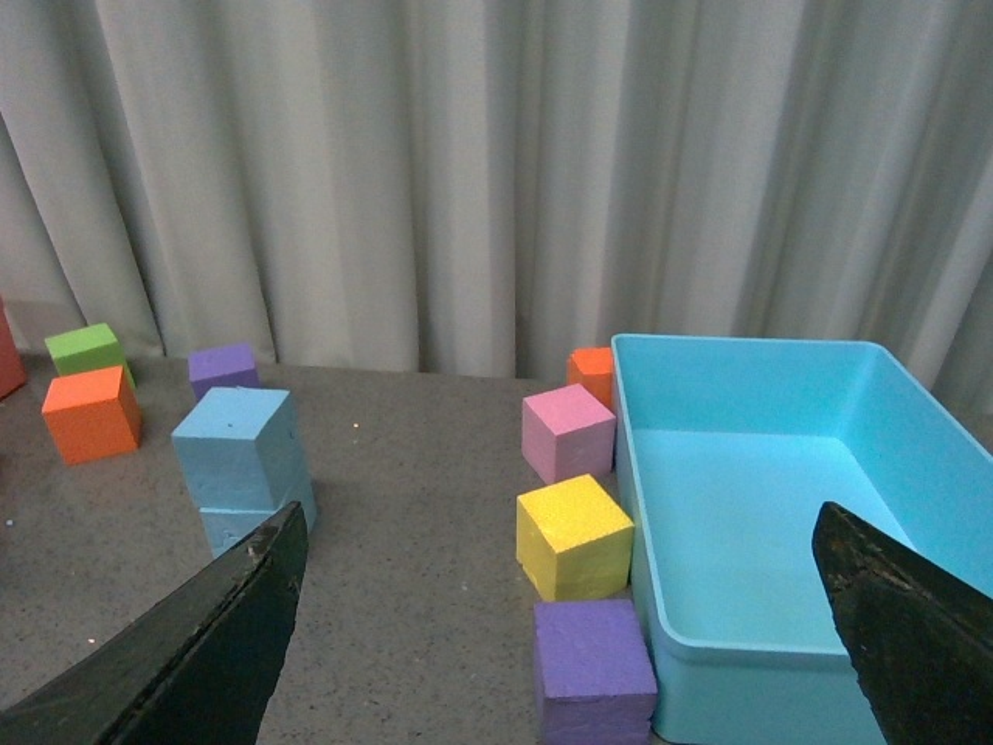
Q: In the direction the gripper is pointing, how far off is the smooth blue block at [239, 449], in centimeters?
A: 24.0 cm
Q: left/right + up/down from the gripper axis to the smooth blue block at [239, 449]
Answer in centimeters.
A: left: 17.2 cm; down: 16.4 cm
